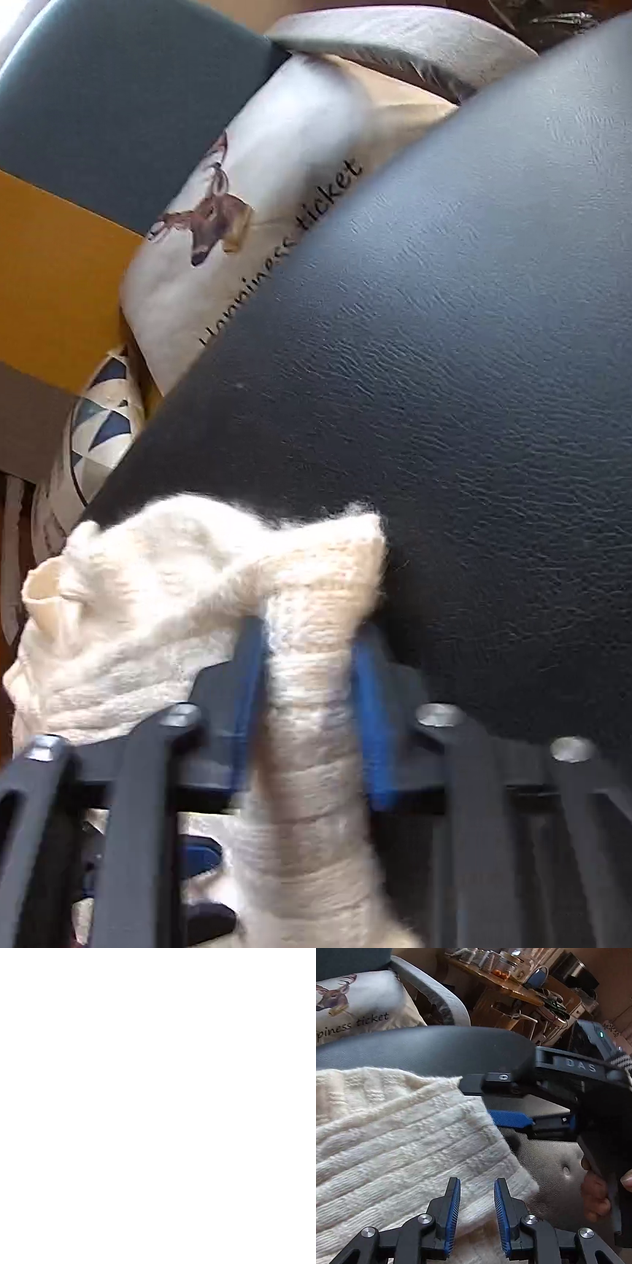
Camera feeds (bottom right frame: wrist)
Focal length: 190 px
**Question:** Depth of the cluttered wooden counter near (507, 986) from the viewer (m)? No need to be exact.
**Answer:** about 0.74 meters

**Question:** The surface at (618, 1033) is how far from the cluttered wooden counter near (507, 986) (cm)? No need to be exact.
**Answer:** about 195 centimeters

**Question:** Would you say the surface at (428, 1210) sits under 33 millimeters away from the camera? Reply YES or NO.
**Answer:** NO

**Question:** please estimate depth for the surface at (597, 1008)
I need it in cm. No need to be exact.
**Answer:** about 178 centimeters

